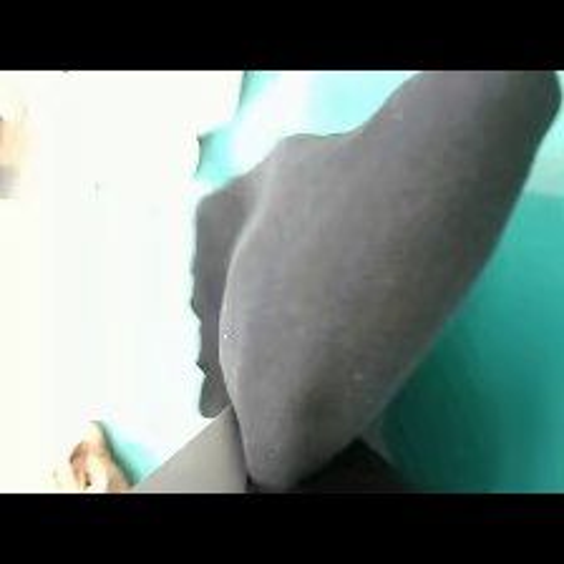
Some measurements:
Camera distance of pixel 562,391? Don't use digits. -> Twenty-one centimetres
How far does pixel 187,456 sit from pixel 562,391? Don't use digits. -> Fifteen centimetres
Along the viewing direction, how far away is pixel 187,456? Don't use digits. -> Twelve centimetres
